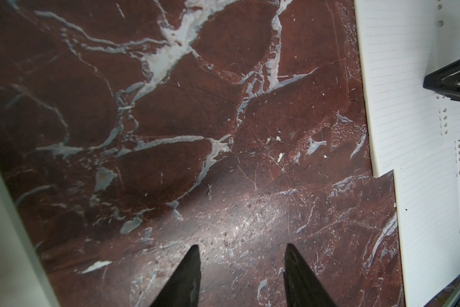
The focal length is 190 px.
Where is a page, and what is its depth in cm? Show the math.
Position in the image: (425, 178)
Opposite edges: (424, 158), (434, 295)
Size in pixels = √((434 − 424)² + (295 − 158)²) = 137 px
Physical size ≈ 19.3 cm
Distance from the camera = focal length × physical size / size in pixels = 190 × 19.3 / 137 = 26.8 cm
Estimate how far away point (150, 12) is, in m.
0.120
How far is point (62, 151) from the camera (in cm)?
10.5
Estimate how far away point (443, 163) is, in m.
0.268
